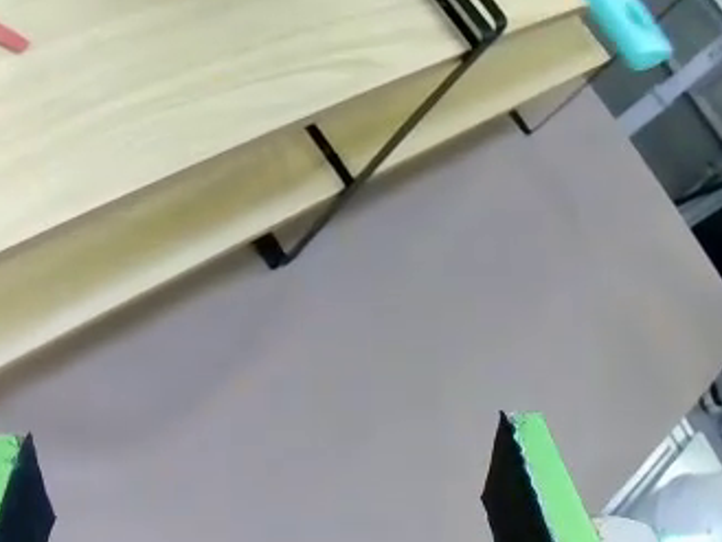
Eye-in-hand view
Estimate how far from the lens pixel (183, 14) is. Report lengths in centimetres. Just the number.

37.4

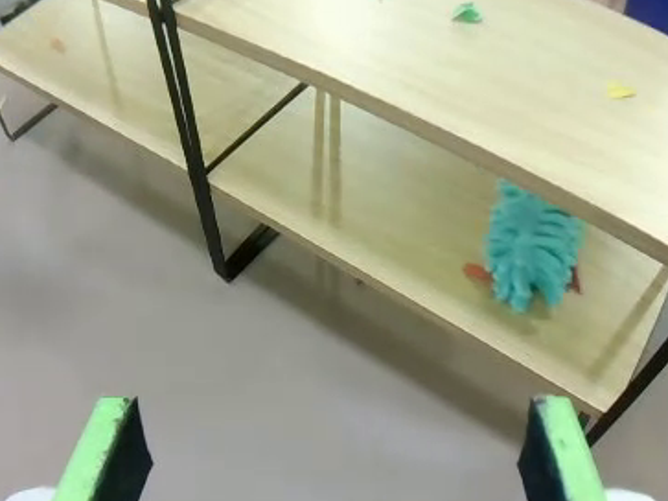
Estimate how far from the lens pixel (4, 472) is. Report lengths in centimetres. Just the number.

58.3

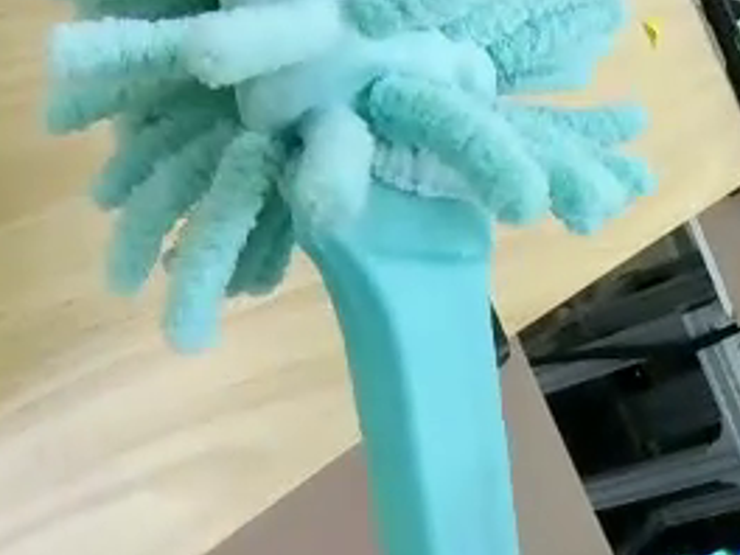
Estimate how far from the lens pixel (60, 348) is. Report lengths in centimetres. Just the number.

21.1

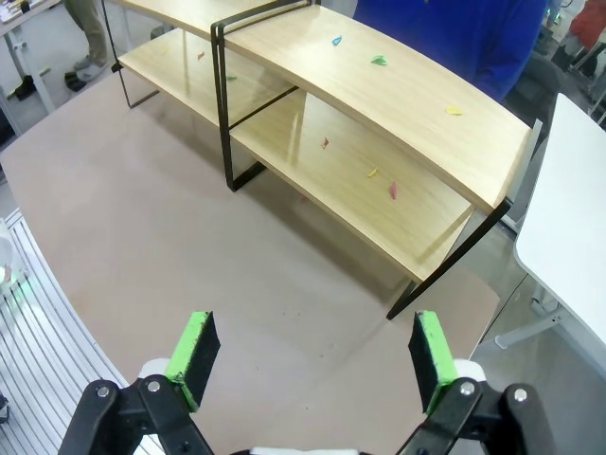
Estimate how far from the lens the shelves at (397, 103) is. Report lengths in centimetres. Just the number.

35.6

